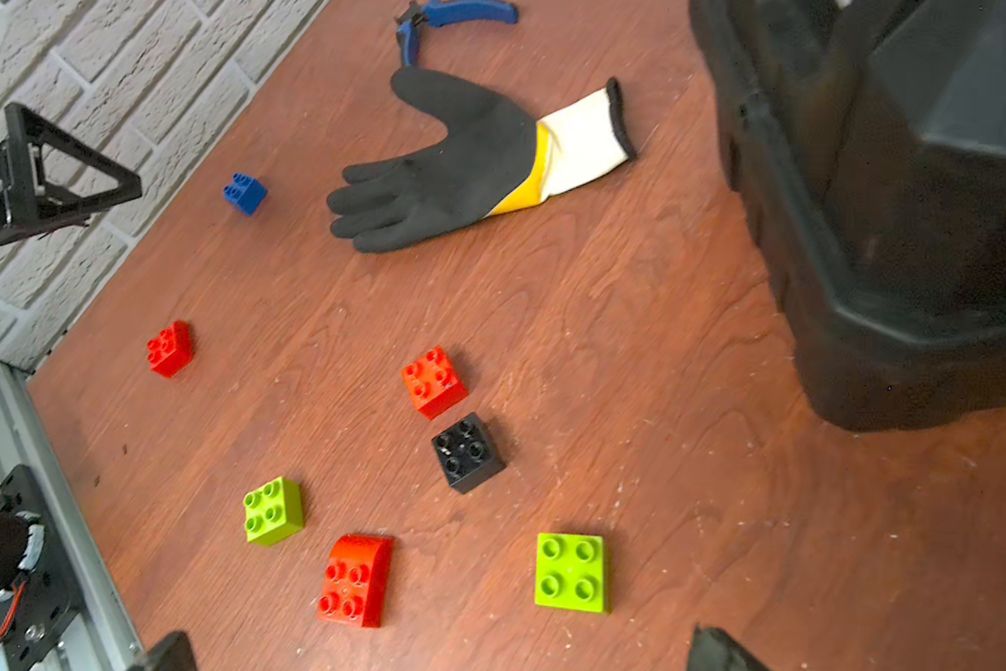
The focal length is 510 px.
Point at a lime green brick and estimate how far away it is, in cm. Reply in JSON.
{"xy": [570, 556], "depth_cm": 24.4}
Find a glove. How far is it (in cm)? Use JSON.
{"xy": [504, 160], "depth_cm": 37.1}
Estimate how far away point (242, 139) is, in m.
0.60
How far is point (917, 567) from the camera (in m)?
0.21
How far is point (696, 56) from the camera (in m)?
0.35
